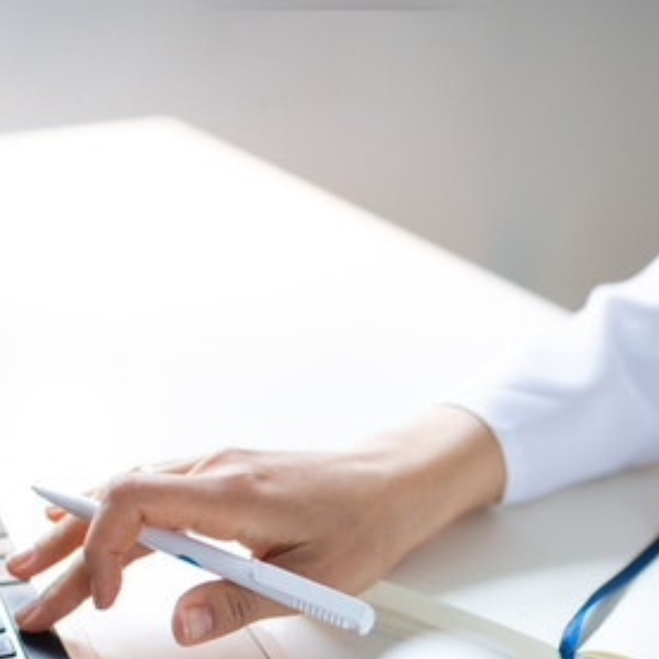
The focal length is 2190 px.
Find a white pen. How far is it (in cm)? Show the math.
Position in the image: (241, 572)
Endpoints: (36, 488), (374, 624)
Span in pixels = sqrt((374 - 36)^2 + (624 - 488)^2) = 364 px
Physical span ≈ 14.6 cm
Depth = focal length * physical span / span in pixels = 2190 * 14.6 / 364 = 87.8 cm
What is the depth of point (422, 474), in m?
0.969
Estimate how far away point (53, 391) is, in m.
1.146
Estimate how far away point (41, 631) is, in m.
0.895
